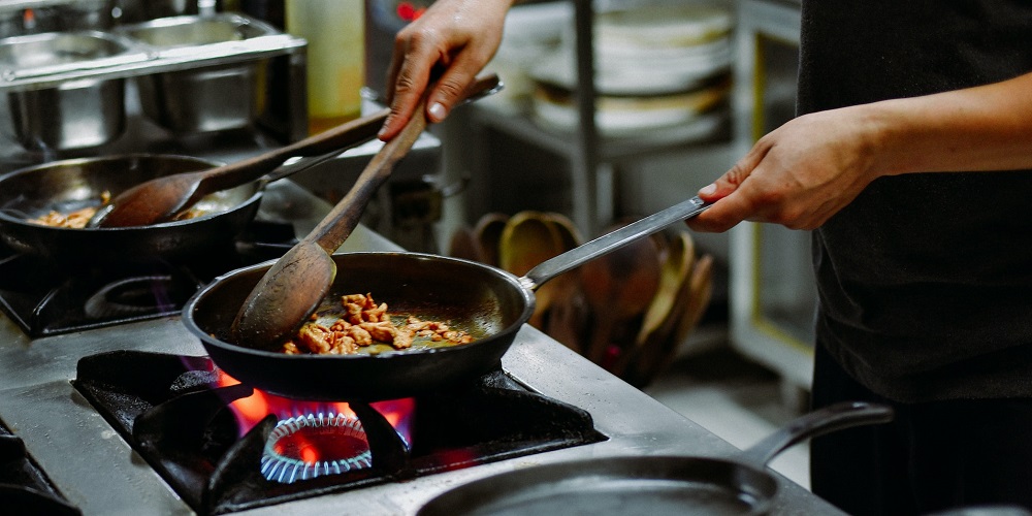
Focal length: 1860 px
how far the frying pan at (406,296) from the wooden spoon handle at (325,141) Answer: 0.7 feet
camera to the wooden spoon at (237,173) distance pls Answer: 5.2 feet
Could you tell me how long the wooden spoon at (237,173) is in the real world? Answer: 1.2 feet
What length does the pan rim at (363,356) have? Answer: 0.8 feet
What's the 3D distance the pan rim at (363,356) to the wooden spoon at (237,173)? Answer: 1.3 feet
Depth to the frying pan at (406,296), please. Answer: 4.8 feet
